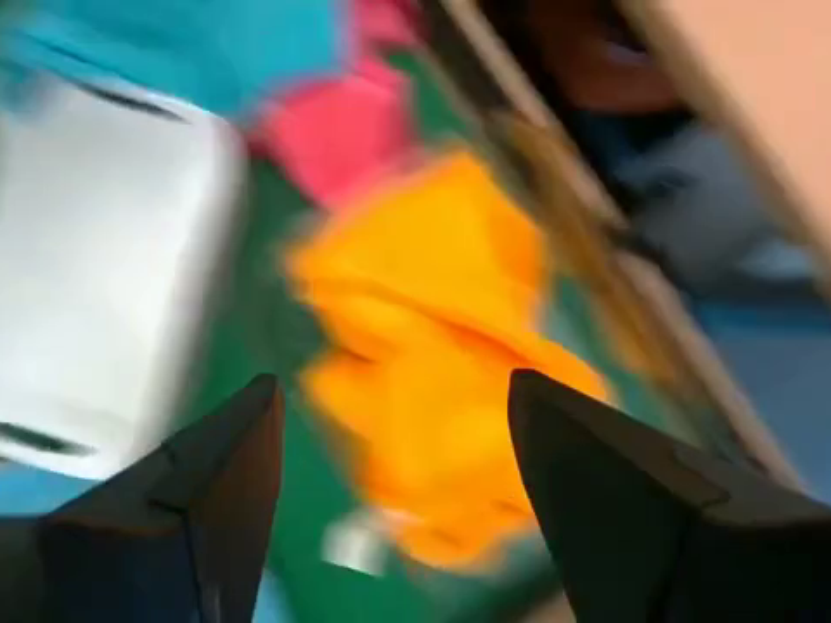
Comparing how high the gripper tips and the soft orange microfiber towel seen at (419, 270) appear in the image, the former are lower.
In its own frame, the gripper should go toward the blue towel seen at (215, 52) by 7.7 cm to the left and 8.1 cm up.
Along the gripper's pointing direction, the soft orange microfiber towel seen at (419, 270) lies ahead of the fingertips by 16.2 cm.
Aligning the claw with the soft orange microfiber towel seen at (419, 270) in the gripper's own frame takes 2.8 cm to the right and 2.0 cm down.
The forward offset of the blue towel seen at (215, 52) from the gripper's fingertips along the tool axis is 23.3 cm.
